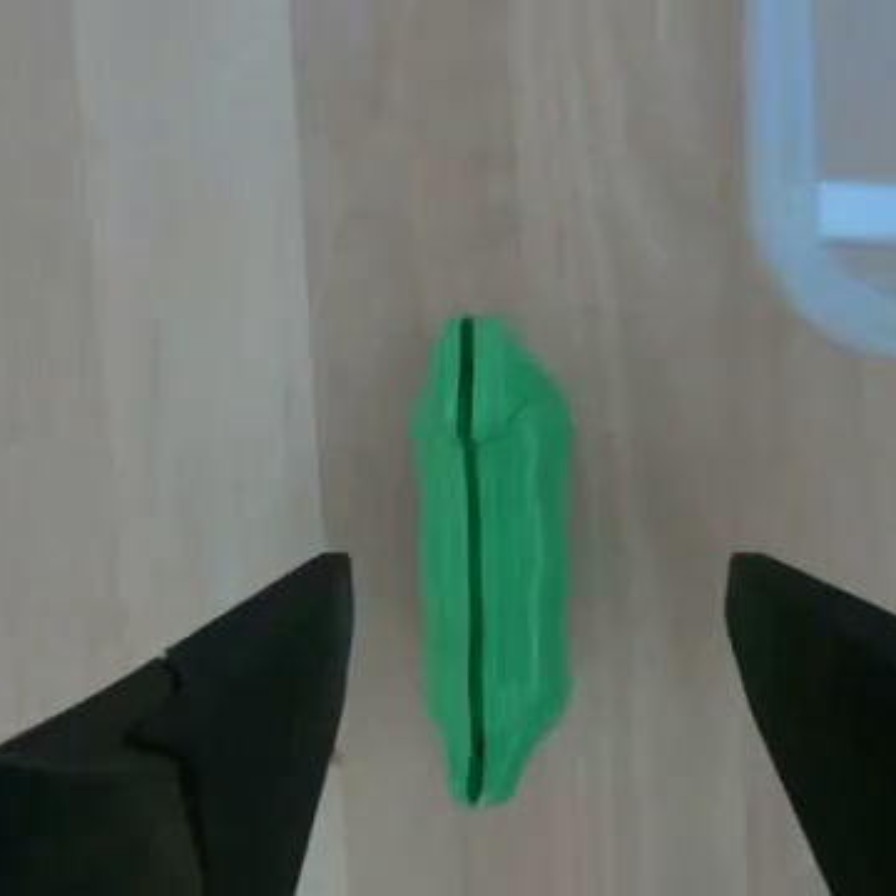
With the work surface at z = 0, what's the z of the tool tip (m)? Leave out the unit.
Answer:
0.069
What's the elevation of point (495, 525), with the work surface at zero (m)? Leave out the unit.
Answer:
0.027
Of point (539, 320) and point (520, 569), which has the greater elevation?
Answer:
point (520, 569)
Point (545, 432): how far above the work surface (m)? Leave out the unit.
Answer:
0.022
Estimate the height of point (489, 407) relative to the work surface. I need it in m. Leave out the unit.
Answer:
0.027
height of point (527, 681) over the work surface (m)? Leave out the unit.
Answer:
0.026
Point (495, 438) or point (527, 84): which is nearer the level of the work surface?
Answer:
point (527, 84)
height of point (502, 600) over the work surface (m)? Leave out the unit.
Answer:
0.027
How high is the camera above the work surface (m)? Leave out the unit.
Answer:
0.177
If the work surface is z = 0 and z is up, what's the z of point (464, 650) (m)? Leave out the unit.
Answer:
0.027
